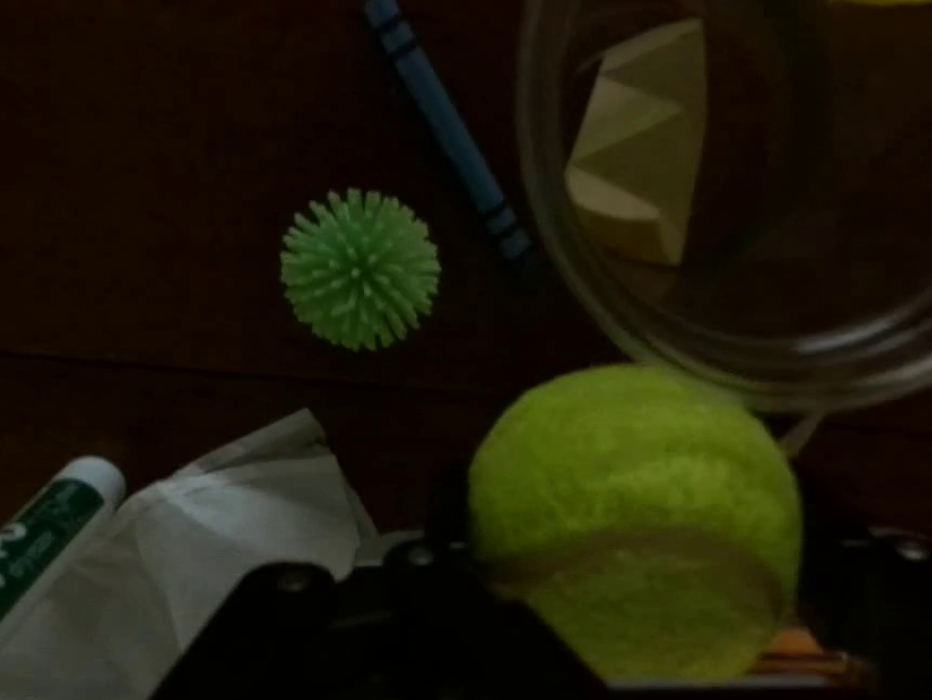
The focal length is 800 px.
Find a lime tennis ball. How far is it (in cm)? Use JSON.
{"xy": [634, 503], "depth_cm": 13.0}
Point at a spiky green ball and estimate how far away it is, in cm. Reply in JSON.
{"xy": [360, 262], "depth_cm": 19.7}
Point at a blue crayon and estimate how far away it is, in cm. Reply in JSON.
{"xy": [461, 155], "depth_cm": 20.7}
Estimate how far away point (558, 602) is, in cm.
13.6
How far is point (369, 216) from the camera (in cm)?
19.8
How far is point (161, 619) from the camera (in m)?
0.237
